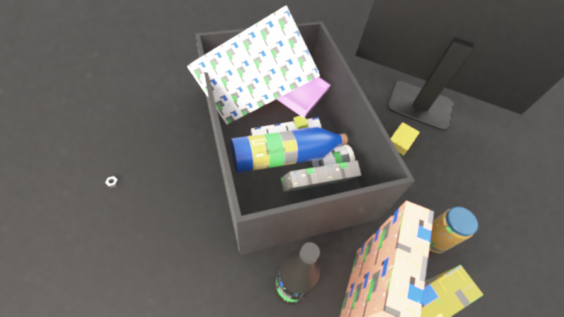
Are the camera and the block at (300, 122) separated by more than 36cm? Yes.
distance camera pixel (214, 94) 84.2cm.
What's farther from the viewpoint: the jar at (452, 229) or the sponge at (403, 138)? The sponge.
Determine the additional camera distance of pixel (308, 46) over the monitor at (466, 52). 14.8cm.
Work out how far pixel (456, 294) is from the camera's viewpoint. 58.3cm.
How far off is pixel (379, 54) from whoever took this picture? 103.9cm.
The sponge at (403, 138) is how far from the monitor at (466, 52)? 29.7cm.
